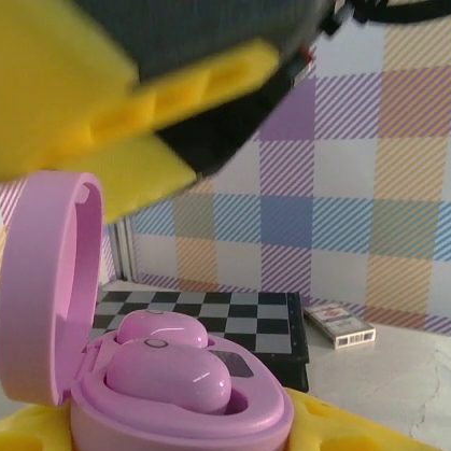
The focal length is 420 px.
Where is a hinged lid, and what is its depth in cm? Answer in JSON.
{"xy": [44, 291], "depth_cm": 5.5}
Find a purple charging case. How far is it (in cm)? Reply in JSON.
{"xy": [184, 446], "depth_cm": 5.7}
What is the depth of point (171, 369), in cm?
6.5
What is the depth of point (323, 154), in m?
0.642
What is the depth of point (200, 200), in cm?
77.6
